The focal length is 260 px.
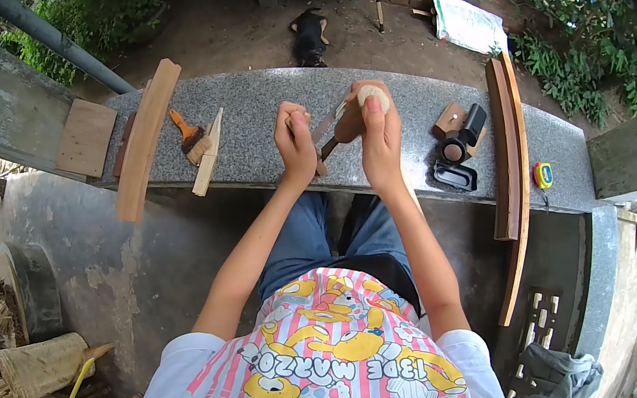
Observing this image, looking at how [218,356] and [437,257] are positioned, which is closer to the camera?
[218,356]

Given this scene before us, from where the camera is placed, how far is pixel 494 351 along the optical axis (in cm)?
96.1

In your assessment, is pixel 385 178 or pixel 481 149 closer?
pixel 385 178

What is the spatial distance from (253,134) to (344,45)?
157.9cm

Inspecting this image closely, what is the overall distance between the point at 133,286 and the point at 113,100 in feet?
3.215

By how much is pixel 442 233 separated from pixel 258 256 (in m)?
0.976

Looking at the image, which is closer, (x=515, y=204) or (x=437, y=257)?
(x=437, y=257)

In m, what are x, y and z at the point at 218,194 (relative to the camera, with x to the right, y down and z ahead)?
(-0.538, -0.030, 1.336)

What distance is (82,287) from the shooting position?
1.067 meters

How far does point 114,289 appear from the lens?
3.487ft

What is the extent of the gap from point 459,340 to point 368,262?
0.721 ft

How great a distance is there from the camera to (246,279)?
14.96 inches

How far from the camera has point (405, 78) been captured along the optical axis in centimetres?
57.0

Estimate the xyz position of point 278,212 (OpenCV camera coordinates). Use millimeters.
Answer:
(-61, 21, 401)

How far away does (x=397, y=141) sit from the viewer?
267 millimetres

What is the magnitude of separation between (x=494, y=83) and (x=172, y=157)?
0.844 m

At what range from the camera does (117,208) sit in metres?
0.492

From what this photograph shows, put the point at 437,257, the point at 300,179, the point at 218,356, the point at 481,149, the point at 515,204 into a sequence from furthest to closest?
1. the point at 481,149
2. the point at 515,204
3. the point at 300,179
4. the point at 437,257
5. the point at 218,356

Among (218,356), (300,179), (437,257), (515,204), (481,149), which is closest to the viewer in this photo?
(218,356)

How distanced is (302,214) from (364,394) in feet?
1.584

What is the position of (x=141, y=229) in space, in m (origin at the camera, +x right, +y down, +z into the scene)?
(-0.924, 0.145, 1.127)

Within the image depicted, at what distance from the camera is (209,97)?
1.906ft

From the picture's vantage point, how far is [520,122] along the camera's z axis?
0.507 metres
